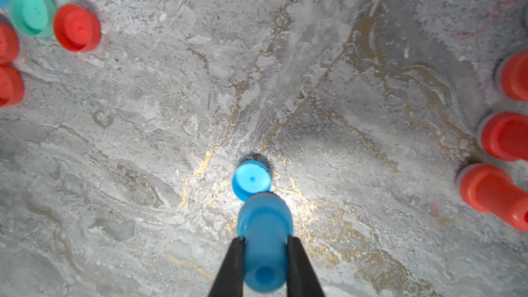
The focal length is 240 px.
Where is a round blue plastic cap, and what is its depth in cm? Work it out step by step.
Location: (251, 180)
Edge pixels: (231, 186), (269, 171)
Apparent size = sqrt((269 - 231)**2 + (186 - 171)**2) = 41 px
Physical size ~ 2.7 cm
Distance from the camera = focal length * physical size / apparent size = 240 * 2.7 / 41 = 15.8 cm
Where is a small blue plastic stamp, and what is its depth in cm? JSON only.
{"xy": [263, 221], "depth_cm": 9.4}
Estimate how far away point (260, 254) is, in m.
0.082
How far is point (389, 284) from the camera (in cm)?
16.6
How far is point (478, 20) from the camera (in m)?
0.133
